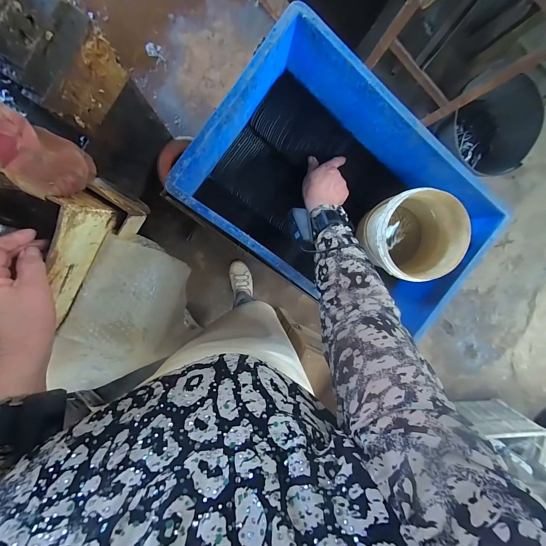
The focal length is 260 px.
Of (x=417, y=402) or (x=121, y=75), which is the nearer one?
(x=417, y=402)

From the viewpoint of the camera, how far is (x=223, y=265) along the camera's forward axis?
1215 mm

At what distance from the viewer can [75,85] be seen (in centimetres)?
47.0

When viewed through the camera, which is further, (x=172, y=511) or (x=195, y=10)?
(x=195, y=10)

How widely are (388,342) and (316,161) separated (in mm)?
409

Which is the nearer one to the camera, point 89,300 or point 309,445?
point 309,445

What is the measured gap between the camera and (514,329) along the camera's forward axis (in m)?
1.58

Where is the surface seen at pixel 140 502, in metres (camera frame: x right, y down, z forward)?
(-0.079, 0.137, 0.156)

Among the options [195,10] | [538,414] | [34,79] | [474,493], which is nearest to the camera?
[474,493]

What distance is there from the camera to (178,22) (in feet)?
3.39

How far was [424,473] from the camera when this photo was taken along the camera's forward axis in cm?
14.3

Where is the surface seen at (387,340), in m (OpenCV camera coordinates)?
(0.103, 0.061, 0.235)

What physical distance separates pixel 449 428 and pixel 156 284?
49.8 cm

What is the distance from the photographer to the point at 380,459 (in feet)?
0.50

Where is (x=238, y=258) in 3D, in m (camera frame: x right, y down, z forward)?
(-0.163, -0.069, 1.210)

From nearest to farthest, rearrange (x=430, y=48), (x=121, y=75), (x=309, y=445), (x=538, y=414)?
(x=309, y=445)
(x=121, y=75)
(x=430, y=48)
(x=538, y=414)

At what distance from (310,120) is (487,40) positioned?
1247 mm

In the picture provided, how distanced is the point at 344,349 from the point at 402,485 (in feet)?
0.40

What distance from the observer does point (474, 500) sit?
132mm

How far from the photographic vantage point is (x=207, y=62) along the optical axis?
1.06 metres

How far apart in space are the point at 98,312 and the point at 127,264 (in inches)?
3.68

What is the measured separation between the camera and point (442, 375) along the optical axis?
1.63m

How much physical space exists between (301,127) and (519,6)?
1313mm
